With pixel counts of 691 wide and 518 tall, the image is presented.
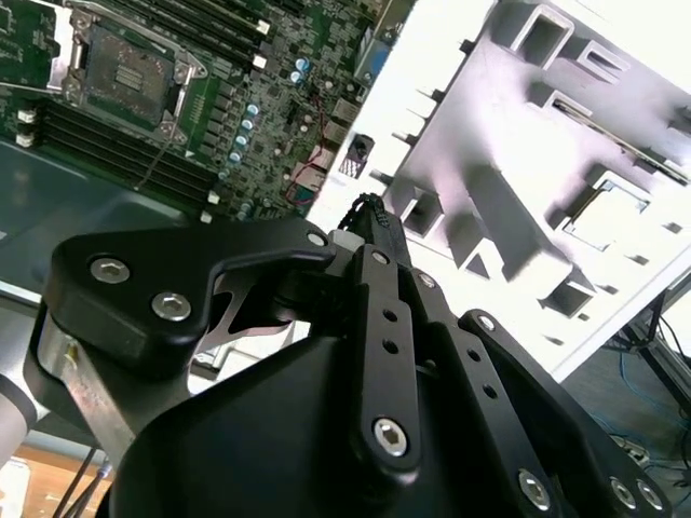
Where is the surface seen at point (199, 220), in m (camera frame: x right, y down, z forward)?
(-0.126, -0.030, 0.370)

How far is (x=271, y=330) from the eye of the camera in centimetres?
11.2

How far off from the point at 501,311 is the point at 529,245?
213mm

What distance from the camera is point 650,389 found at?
1.657 meters

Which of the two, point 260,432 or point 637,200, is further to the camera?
point 637,200

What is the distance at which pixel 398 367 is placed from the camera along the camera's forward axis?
0.081 meters

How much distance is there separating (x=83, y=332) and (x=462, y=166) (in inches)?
13.07

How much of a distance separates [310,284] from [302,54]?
9.66 inches

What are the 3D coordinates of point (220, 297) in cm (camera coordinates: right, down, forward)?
(-2.9, 1.0, 9.9)

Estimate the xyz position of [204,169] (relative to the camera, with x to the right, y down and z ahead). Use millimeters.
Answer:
(-114, -70, 350)

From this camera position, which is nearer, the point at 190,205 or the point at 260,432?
the point at 260,432

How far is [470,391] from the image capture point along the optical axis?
0.276ft

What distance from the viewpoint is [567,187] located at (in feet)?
1.197

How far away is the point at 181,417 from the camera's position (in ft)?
0.202

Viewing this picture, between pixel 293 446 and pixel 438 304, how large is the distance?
67 millimetres

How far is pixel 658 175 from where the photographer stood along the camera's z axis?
33.3 cm

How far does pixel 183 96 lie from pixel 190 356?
0.955 feet

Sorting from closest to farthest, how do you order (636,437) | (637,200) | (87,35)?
1. (87,35)
2. (637,200)
3. (636,437)

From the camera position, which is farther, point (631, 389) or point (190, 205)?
point (631, 389)

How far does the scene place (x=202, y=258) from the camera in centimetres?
9.0

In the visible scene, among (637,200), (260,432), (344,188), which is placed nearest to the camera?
(260,432)

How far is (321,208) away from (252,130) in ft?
0.538

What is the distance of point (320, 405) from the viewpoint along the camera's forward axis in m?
0.074
